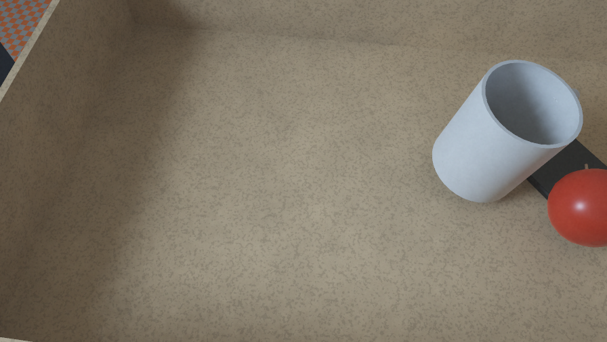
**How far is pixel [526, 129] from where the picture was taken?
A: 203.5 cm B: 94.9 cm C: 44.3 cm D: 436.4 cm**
C

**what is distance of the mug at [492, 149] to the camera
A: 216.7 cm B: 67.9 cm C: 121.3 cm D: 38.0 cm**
D

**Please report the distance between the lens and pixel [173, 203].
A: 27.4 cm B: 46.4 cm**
B

